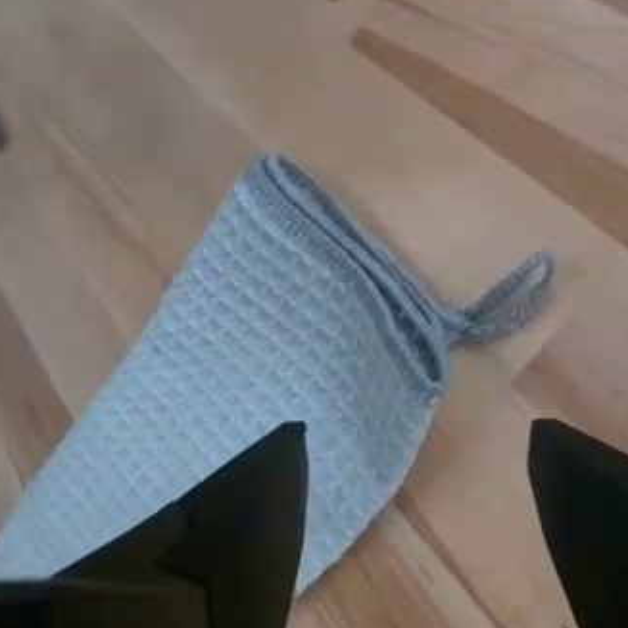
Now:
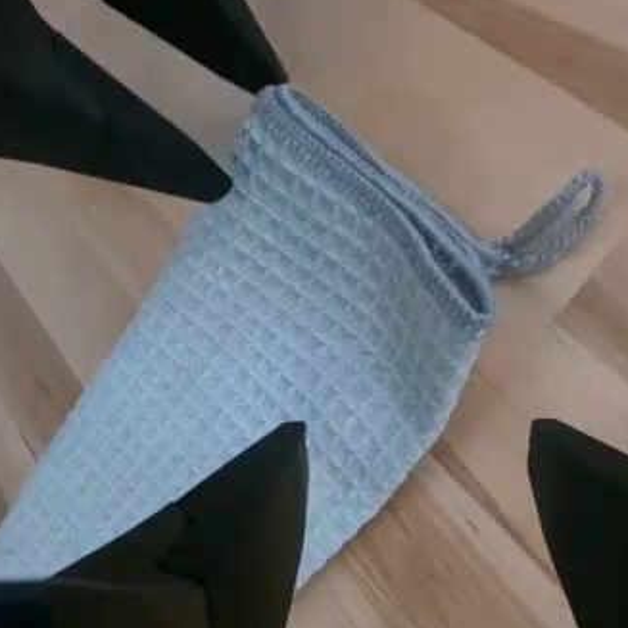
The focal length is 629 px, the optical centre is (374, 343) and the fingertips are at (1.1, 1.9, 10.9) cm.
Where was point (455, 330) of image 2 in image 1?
[412, 395]
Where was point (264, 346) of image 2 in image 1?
[243, 393]
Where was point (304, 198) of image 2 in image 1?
[284, 261]
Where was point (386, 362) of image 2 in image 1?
[354, 416]
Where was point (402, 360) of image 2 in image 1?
[367, 416]
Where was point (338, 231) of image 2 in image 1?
[314, 293]
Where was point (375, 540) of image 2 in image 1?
[337, 584]
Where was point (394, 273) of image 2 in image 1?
[363, 336]
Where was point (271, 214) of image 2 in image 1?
[254, 272]
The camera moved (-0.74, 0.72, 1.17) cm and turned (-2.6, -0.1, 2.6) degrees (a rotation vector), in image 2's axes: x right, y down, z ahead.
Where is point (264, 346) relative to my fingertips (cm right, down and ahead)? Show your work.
Same point in image 1: (243, 393)
Lens distortion: small
Without the rotation = (243, 393) rotated by (2.6, 0.1, -2.6) degrees = (246, 370)
Disparity in y = 370 − 346 = 24 px
Pixels from centre = 370 − 343 = 27 px
Depth = (focal length × move down − pixels from centre × move ahead) ÷ disparity = (629 × 0.72 − 27 × 1.17) ÷ 24 = (452.88 − 31.59) ÷ 24 = 421.29 ÷ 24 = 17.6 cm
Right of the camera = (x − centre x) × depth ÷ focal length = (264 − 374) × 17.6 ÷ 629 = -3.1 cm
Down from the camera = (y − centre y) × depth ÷ focal length = (346 − 343) × 17.6 ÷ 629 = 0.1 cm
Offset = (right, down, depth) − fingertips = (-3.1, 0.1, 17.6) − (1.1, 1.9, 10.9) = (-4.2, -1.8, 6.7) cm
Between the fingers? no
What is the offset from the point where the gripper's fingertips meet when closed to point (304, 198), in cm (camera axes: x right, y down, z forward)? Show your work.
Same point in image 1: (284, 261)
Lens distortion: small
Without the rotation = (284, 261) rotated by (2.6, 0.1, -2.6) degrees = (280, 236)
Disparity in y = 236 − 198 = 38 px
Pixels from centre = 236 − 343 = -107 px
Depth = (focal length × move down − pixels from centre × move ahead) ÷ disparity = (629 × 0.72 − (-107) × 1.17) ÷ 38 = (452.88 − (-125.19)) ÷ 38 = 578.07 ÷ 38 = 15.2 cm
Right of the camera = (x − centre x) × depth ÷ focal length = (304 − 374) × 15.2 ÷ 629 = -1.7 cm
Down from the camera = (y − centre y) × depth ÷ focal length = (198 − 343) × 15.2 ÷ 629 = -3.5 cm
Offset = (right, down, depth) − fingertips = (-1.7, -3.5, 15.2) − (1.1, 1.9, 10.9) = (-2.8, -5.4, 4.3) cm
Between the fingers? no
